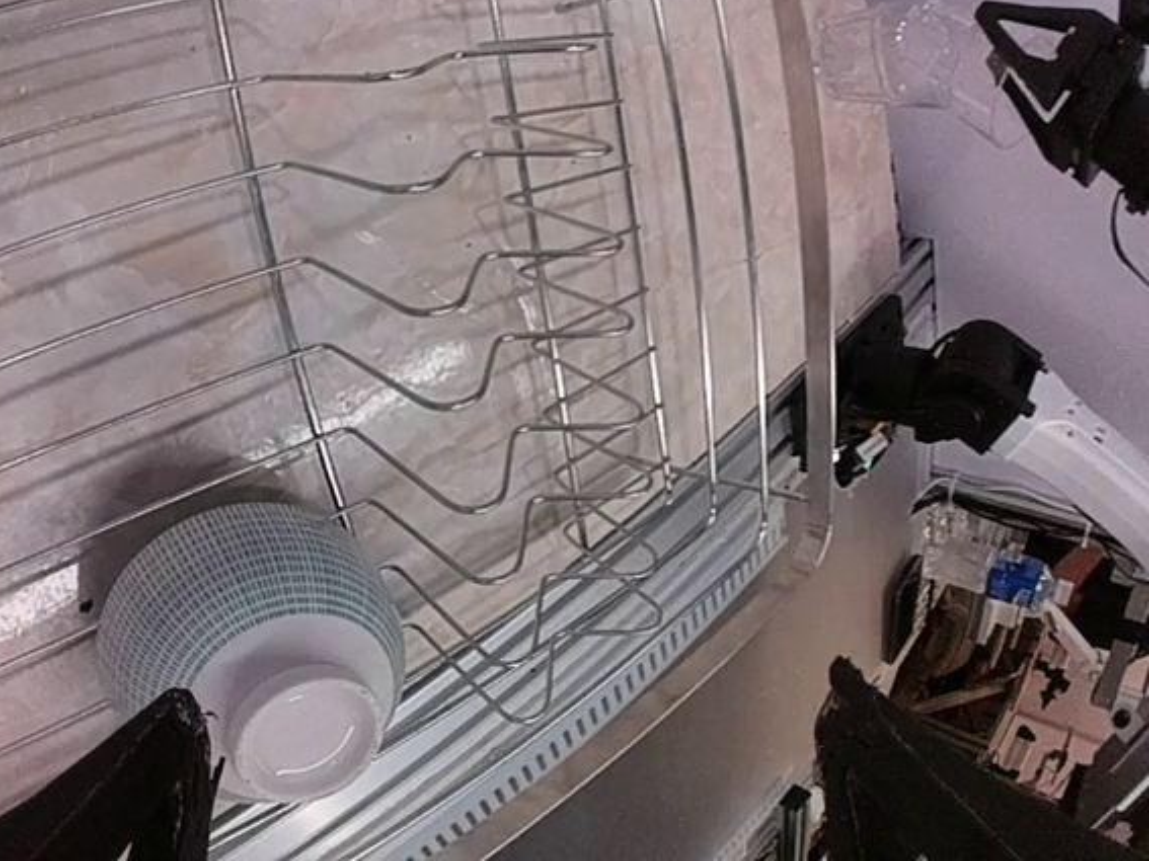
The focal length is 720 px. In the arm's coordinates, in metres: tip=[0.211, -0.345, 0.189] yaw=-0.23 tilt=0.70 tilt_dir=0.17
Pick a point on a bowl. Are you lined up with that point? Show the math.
Bowl: at (254, 606)
Going straight down, the gripper lands at: (187, 445)
Offset right in the picture ≈ -0.001 m
Offset up in the picture ≈ -0.033 m
Picture right, in the arm's axes = (cos(yaw), sin(yaw)) = (cos(-0.23), sin(-0.23)) = (0.974, -0.228)
Picture up, in the arm's axes = (-sin(yaw), cos(yaw)) = (0.228, 0.974)
Move = offset right · picture right + offset up · picture up = -0.001 · (0.974, -0.228) + (-0.033) · (0.228, 0.974) = (-0.008, -0.032) m
Target = tip + move = (0.211, -0.345) + (-0.008, -0.032) = (0.203, -0.377) m
Distance to move = √((-0.008)² + (-0.032)²) = 0.033 m
Lined up (within 0.02 m)? 0.033 ≥ 0.02, so no
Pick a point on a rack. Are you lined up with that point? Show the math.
Rack: at (146, 294)
Going straight down, the gripper lands at: (187, 445)
Offset right in the picture ≈ -0.010 m
Offset up in the picture ≈ 0.054 m
Picture right, in the arm's axes = (cos(yaw), sin(yaw)) = (cos(-0.23), sin(-0.23)) = (0.974, -0.228)
Picture up, in the arm's axes = (-sin(yaw), cos(yaw)) = (0.228, 0.974)
Move = offset right · picture right + offset up · picture up = -0.010 · (0.974, -0.228) + 0.054 · (0.228, 0.974) = (0.003, 0.055) m
Target = tip + move = (0.211, -0.345) + (0.003, 0.055) = (0.214, -0.290) m
Distance to move = √(0.003² + 0.055²) = 0.055 m
Lined up (within 0.02 m)? 0.055 ≥ 0.02, so no
